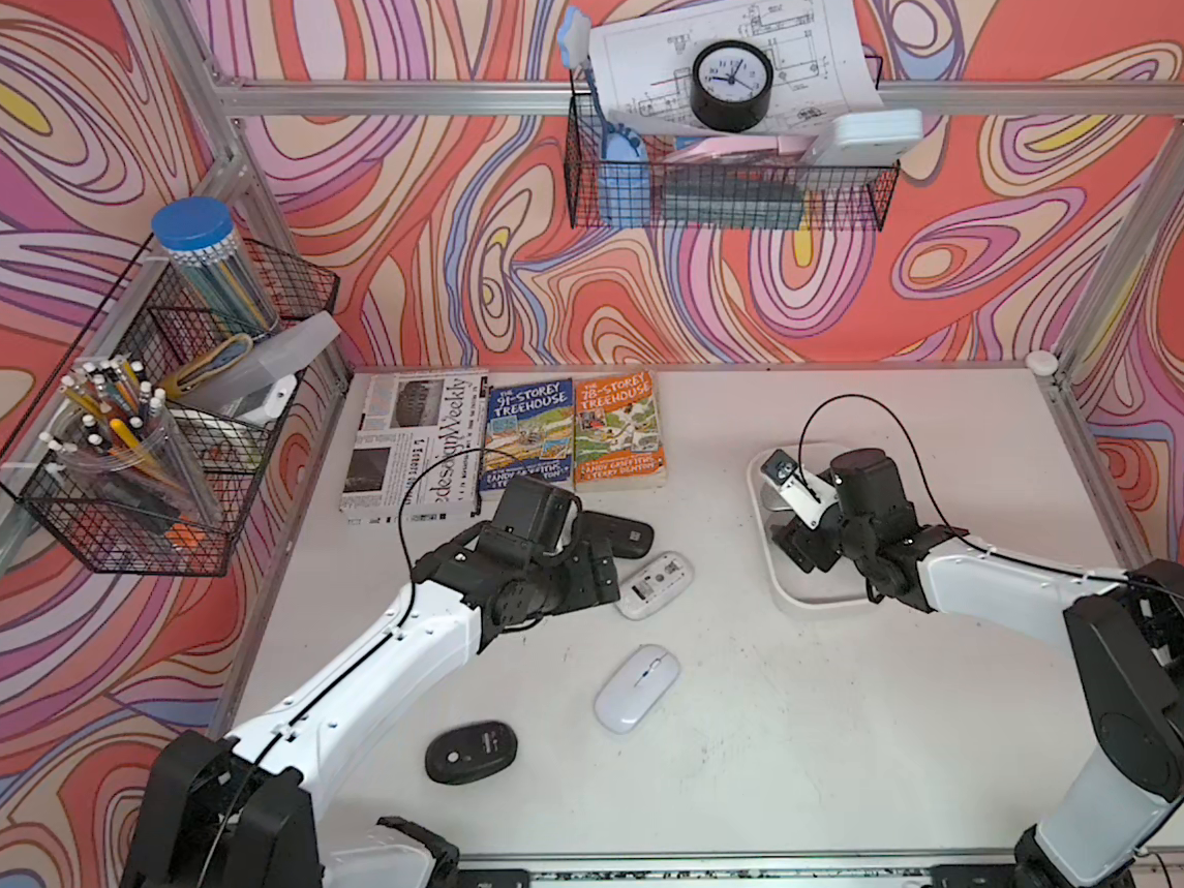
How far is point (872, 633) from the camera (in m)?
0.935
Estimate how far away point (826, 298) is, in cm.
117.4
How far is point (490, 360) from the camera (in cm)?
124.3
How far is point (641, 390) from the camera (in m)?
1.150
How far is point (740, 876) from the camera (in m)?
0.781
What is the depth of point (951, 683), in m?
0.903
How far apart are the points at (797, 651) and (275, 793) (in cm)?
64.2
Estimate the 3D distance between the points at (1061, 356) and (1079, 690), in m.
0.871
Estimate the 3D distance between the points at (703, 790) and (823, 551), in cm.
29.3
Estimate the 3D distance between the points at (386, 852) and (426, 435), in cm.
60.9
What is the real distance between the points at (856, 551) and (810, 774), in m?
0.262
